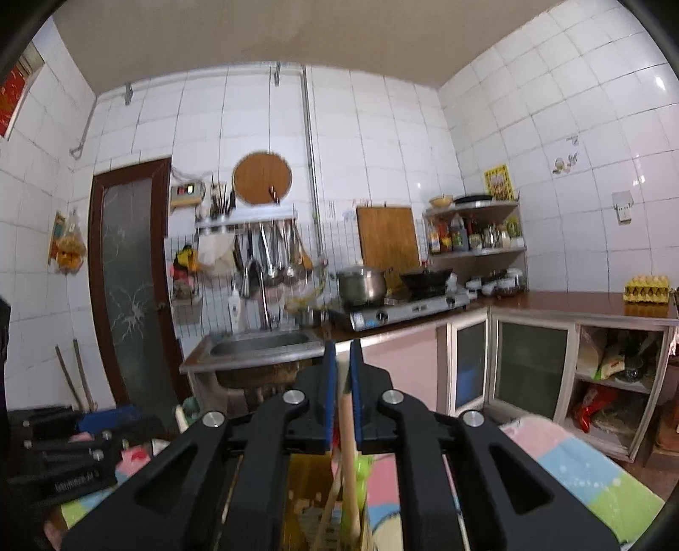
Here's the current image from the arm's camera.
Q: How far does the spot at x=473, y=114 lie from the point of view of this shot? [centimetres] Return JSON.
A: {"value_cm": 167.6}
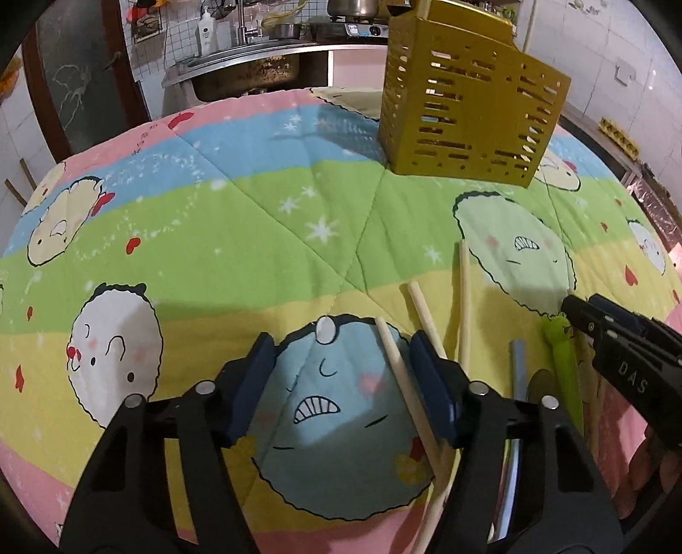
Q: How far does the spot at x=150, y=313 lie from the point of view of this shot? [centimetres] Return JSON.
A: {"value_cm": 12.2}
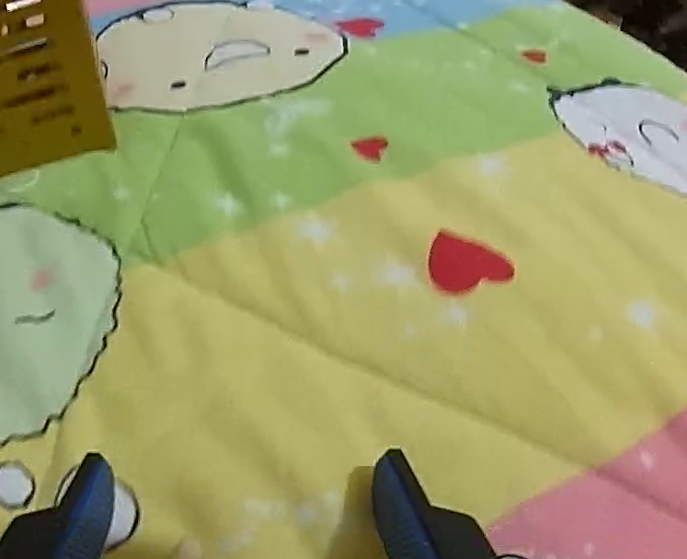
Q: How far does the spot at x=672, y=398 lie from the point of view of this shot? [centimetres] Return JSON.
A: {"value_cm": 14.5}
